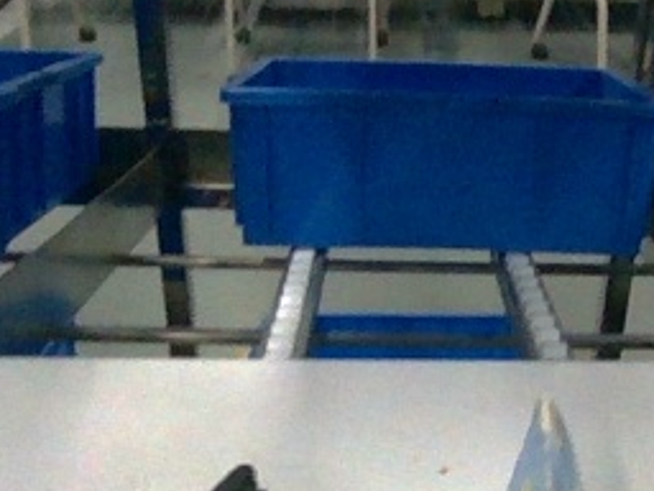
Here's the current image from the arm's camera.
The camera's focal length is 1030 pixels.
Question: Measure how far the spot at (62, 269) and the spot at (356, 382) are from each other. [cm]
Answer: 42.5 centimeters

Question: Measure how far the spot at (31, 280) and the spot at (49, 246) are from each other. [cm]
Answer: 5.2 centimeters

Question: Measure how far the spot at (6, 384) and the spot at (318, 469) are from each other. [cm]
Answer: 21.5 centimeters

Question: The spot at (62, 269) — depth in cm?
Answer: 98.7 centimeters

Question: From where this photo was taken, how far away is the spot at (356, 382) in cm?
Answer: 65.9 centimeters

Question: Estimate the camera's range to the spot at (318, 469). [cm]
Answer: 58.8 centimeters

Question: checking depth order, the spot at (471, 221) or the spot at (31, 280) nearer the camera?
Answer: the spot at (31, 280)

